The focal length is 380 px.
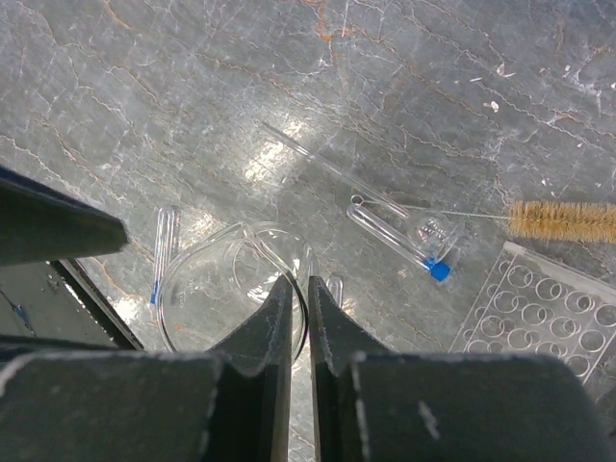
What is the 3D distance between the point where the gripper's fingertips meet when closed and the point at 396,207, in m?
0.16

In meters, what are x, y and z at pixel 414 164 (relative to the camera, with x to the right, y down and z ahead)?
(0.081, -0.051, 0.281)

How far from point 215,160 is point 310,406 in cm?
22.1

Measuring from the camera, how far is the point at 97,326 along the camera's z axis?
35.0 centimetres

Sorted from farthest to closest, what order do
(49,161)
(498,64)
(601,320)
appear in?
(49,161) > (498,64) > (601,320)

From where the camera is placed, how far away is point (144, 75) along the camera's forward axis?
1.042ft

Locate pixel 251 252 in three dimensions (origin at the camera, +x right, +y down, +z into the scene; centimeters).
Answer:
(-4.5, 1.7, 31.4)

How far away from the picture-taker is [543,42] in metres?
0.26

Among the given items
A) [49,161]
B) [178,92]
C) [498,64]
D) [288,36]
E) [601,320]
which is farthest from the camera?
[49,161]

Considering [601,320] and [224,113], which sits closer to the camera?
[601,320]

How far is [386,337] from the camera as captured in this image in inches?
11.72

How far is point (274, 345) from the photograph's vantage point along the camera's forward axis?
8.1cm

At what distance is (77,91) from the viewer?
13.06 inches

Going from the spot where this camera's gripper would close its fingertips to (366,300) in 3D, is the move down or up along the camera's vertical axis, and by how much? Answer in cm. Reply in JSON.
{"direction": "down", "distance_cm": 3.4}

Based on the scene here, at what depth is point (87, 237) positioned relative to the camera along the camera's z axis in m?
0.13

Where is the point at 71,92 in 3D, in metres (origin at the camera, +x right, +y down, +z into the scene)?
(-0.210, -0.124, 0.333)

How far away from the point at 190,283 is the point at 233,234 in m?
0.06

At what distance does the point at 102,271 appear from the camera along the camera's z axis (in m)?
0.34

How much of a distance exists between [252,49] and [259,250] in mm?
161

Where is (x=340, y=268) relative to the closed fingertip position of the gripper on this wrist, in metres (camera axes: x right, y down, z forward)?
(0.029, 0.008, 0.151)

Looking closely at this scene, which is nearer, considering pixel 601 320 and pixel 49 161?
pixel 601 320

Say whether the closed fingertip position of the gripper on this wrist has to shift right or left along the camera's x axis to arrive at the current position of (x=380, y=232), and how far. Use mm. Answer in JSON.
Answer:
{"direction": "right", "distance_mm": 59}

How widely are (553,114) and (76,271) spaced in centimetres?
41.6

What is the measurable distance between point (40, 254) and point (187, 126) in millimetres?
211

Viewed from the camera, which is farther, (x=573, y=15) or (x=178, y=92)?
(x=178, y=92)

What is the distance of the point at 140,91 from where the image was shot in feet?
1.05

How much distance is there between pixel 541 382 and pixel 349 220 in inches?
10.40
